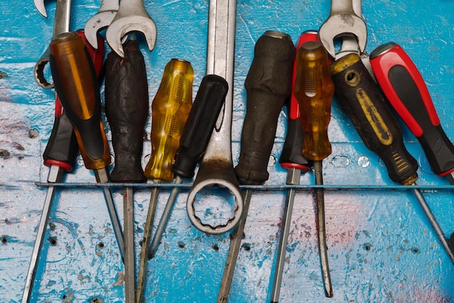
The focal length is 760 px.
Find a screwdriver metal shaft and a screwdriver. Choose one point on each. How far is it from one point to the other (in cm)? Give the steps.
Screwdriver metal shaft: pixel (321, 227), depth ≈ 61.8 cm
Screwdriver: pixel (316, 128), depth ≈ 59.5 cm
Difference in the image plane ≈ 8.1 cm
Depth difference = 61.8 − 59.5 = 2.3 cm
Total distance = √(difference in the image plane² + depth difference²) = √(8.1² + 2.3²) = 8.4 cm
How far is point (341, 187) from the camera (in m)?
0.614
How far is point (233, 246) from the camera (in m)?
0.607
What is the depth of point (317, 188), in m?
0.621
